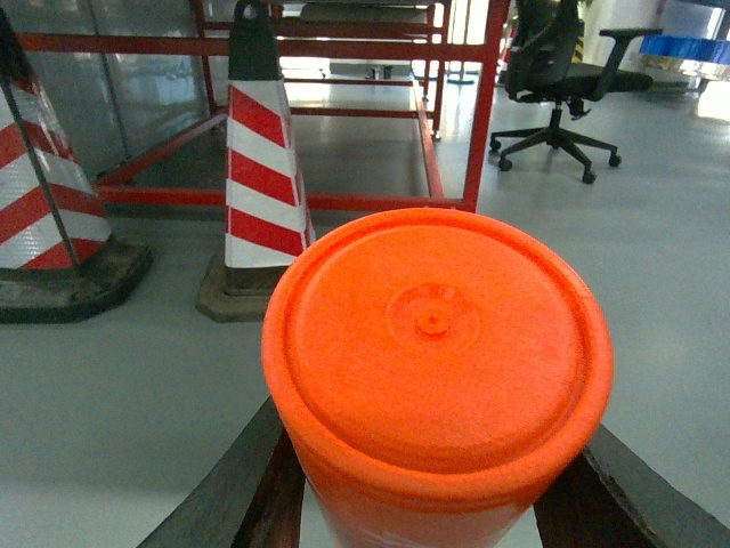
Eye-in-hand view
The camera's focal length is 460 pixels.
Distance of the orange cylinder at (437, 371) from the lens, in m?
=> Around 0.063 m
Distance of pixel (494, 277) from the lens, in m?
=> Around 0.068 m
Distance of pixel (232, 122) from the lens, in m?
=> Around 0.985 m
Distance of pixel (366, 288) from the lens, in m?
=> Around 0.067 m
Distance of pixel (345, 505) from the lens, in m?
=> Around 0.065 m
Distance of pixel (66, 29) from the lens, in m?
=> Around 1.490 m
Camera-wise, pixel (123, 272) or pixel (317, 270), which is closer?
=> Pixel (317, 270)
